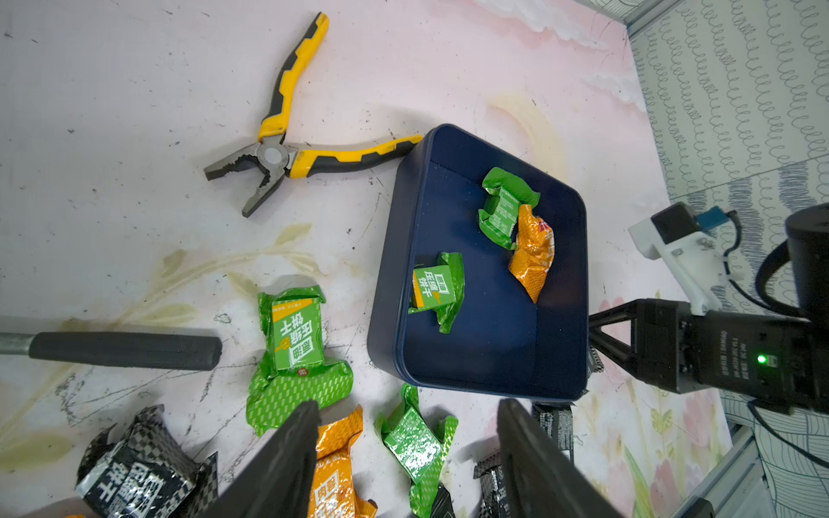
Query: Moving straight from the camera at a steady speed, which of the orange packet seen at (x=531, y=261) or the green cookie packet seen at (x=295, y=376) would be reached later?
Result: the orange packet
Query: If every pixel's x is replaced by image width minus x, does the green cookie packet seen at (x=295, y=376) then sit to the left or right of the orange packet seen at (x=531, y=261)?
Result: right
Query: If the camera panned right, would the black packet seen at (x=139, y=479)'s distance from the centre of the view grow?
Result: yes
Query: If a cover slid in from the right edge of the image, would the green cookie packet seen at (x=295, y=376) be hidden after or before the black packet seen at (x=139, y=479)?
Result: before
